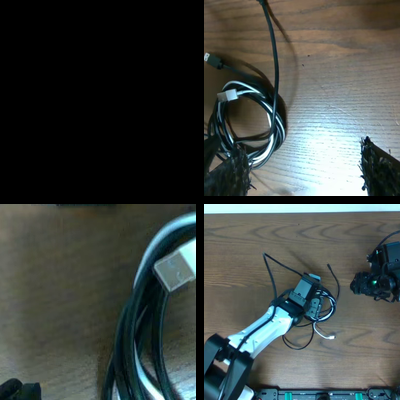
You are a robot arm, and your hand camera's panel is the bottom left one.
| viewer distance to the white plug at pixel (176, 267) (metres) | 0.132 |
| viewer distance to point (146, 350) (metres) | 0.147 |
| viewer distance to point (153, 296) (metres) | 0.142 |
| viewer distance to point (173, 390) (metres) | 0.146 |
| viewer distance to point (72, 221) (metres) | 0.154 |
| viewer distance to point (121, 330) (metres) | 0.143 |
